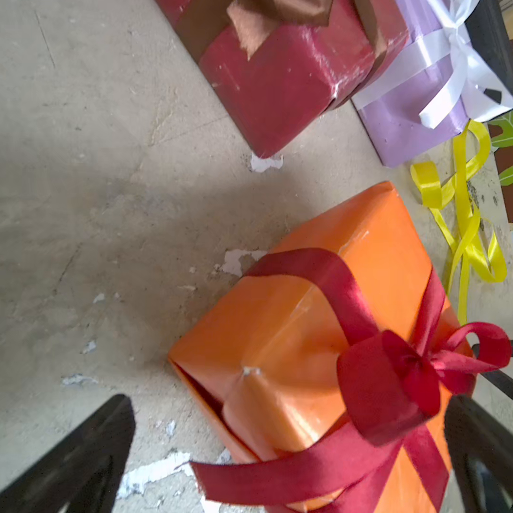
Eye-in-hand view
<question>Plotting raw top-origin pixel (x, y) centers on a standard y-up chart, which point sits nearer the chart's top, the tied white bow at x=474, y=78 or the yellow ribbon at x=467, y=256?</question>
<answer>the yellow ribbon</answer>
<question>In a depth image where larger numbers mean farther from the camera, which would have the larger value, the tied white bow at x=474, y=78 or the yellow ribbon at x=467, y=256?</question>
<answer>the yellow ribbon</answer>
